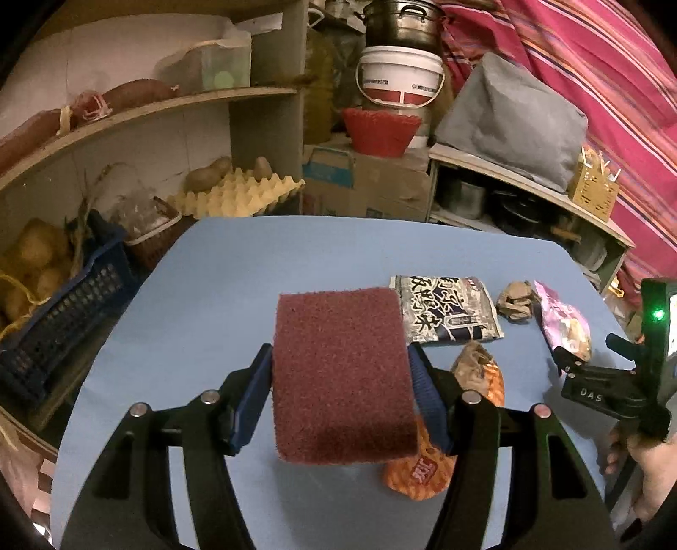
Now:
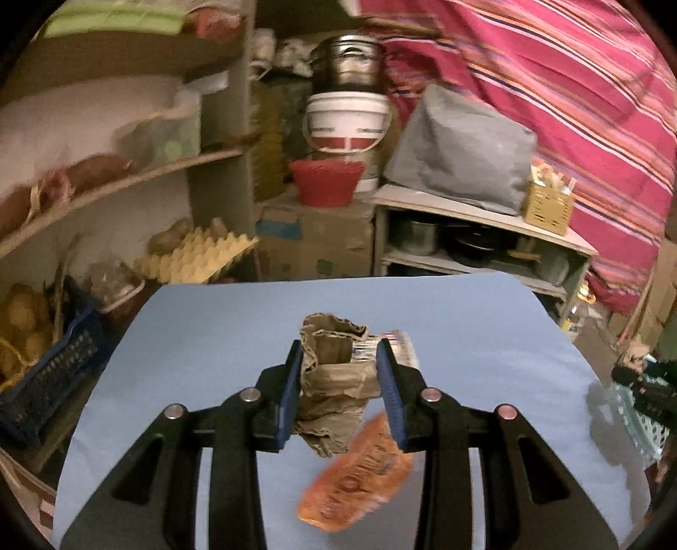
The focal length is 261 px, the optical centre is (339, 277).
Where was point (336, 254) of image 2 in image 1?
[387, 204]
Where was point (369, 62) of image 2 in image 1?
[427, 22]
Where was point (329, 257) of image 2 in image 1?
[380, 206]
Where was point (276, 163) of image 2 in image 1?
[325, 110]
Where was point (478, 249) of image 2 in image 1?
[523, 219]
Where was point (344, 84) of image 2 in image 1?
[401, 40]
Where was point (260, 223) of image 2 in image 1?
[309, 165]
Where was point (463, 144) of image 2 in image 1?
[519, 114]
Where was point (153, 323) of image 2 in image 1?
[193, 253]
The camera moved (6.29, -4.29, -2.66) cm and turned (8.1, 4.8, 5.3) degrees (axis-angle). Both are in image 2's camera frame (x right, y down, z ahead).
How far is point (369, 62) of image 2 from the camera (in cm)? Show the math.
In image 1: (427, 22)
Lens distortion: too large to triangulate
Estimated depth ~ 65.9 cm
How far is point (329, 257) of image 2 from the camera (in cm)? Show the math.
In image 1: (380, 206)
Lens distortion: small
Without the rotation = (380, 206) rotated by (-8.1, -4.8, -5.3) degrees = (352, 242)
Parallax in x = 352 - 329 = 23 px
Pixels from centre = 352 - 339 = 13 px
Depth = (focal length * move right - pixels from centre * move ahead) / parallax = (261 * 6.29 - 13 * (-2.66)) / 23 = (1641.69 - (-34.58)) / 23 = 1676.27 / 23 = 72.9 cm
